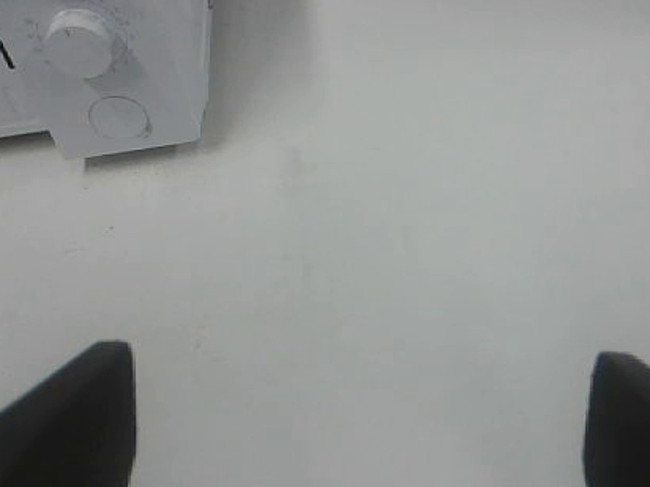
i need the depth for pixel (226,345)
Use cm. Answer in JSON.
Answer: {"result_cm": 43.1}
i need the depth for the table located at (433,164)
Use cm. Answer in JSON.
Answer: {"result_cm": 49.7}
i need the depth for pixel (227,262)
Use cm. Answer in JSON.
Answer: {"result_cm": 46.8}
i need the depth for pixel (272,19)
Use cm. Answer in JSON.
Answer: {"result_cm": 62.1}
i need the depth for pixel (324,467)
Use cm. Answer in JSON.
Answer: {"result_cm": 38.0}
